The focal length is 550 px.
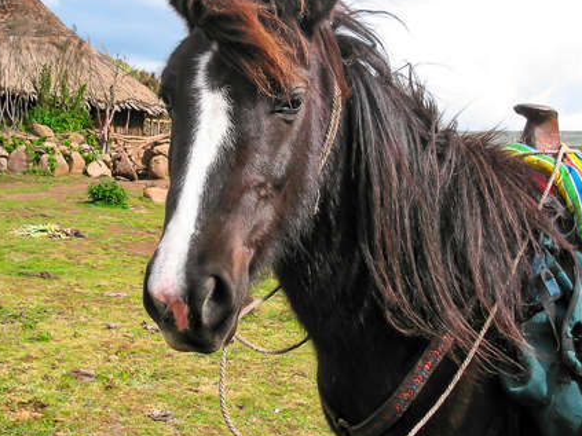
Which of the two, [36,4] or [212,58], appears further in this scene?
[36,4]

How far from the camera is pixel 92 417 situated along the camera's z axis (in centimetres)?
424

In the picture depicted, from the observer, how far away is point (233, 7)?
146 centimetres

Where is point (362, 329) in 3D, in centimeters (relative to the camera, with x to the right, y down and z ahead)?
(23, 35, 174)

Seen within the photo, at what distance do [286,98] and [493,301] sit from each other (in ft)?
2.96

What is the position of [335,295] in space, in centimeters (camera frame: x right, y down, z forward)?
(14, 24, 172)

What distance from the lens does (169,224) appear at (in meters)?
1.34

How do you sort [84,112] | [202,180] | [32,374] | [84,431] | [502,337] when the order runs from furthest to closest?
[84,112]
[32,374]
[84,431]
[502,337]
[202,180]

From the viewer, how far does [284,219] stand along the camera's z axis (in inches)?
59.8

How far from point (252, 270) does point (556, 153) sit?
138cm

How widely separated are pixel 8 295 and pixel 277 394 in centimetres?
396

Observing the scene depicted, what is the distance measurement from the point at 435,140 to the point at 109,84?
23.6m

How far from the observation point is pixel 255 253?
1468 millimetres

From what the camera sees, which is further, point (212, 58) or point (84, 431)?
point (84, 431)

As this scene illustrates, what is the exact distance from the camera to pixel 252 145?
1446 millimetres

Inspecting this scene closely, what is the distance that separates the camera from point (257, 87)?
1450mm

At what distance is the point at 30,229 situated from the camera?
10192mm

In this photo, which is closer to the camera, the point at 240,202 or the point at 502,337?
the point at 240,202

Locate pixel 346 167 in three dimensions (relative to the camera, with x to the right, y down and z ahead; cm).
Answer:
(17, -16, 171)

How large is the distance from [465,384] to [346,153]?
2.63 ft

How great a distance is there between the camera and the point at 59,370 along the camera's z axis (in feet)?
16.2

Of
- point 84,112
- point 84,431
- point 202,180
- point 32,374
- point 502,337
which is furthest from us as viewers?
point 84,112

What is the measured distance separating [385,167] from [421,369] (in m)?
0.62
